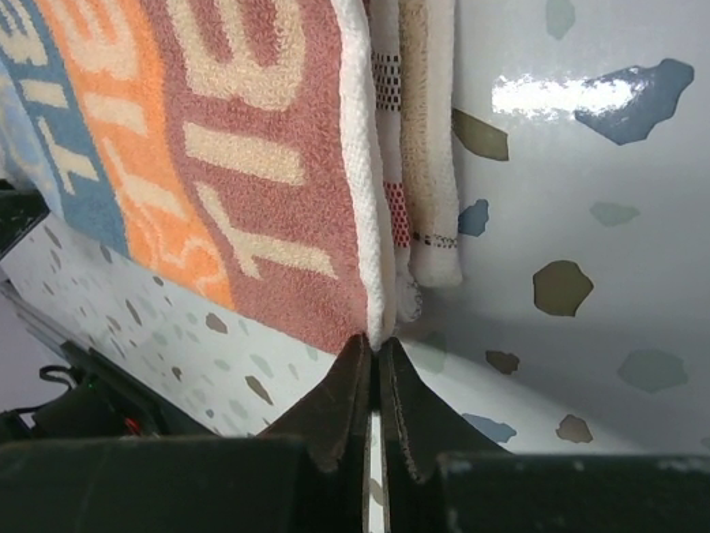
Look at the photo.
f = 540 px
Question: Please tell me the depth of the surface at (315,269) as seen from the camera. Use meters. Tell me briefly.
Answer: Maybe 0.142 m.

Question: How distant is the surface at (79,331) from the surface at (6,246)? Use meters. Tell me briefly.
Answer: Approximately 0.261 m.

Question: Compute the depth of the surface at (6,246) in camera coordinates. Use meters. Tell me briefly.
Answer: Close to 0.276 m.

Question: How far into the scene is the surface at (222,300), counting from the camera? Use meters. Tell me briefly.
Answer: Looks like 0.190 m.

